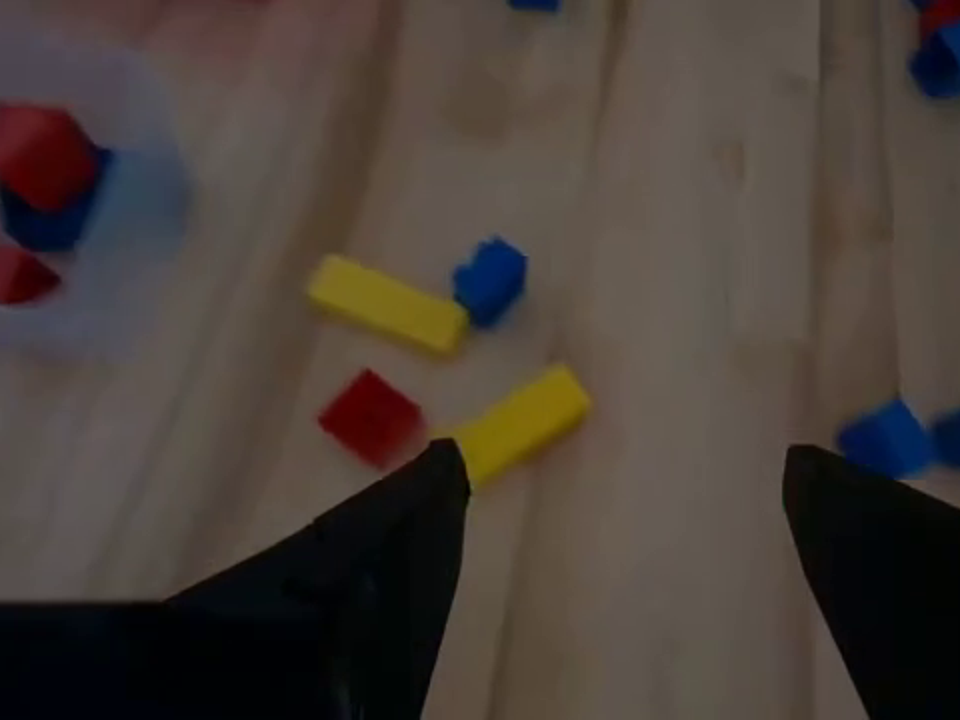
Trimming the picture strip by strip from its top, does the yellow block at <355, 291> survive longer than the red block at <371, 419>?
no
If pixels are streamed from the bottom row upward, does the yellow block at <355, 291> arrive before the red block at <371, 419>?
no
